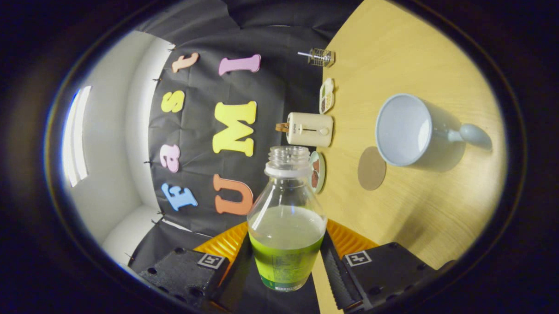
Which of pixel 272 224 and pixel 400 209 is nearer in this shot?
pixel 272 224

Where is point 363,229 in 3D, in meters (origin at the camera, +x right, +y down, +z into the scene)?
(0.188, 0.189, 0.258)

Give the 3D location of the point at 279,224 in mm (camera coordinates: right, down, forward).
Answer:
(0, 54, 94)

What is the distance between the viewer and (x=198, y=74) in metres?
0.771

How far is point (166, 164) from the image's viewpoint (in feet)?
3.081

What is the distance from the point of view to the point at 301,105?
760 millimetres

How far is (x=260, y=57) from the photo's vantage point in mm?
711

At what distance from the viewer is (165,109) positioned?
85.6cm

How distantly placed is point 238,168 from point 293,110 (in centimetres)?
50.1

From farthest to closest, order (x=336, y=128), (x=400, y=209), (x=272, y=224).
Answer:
1. (x=336, y=128)
2. (x=400, y=209)
3. (x=272, y=224)

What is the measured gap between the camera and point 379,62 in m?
0.222

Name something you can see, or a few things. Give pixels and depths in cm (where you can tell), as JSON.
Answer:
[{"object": "round brown coaster", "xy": [371, 168], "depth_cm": 27.6}, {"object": "bottle", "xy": [286, 220], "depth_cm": 9.5}, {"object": "cream-coloured toaster", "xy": [309, 129], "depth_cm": 48.9}, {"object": "small wire holder", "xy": [320, 56]}, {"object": "wooden table", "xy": [403, 58]}, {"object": "cup", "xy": [405, 130]}]

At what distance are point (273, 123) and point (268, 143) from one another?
0.422ft

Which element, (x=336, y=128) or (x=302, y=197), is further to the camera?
(x=336, y=128)

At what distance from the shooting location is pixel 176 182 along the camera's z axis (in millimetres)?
964

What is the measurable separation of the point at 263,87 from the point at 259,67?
0.169m

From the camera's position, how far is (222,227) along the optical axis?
0.978 metres

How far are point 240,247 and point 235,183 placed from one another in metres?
0.857
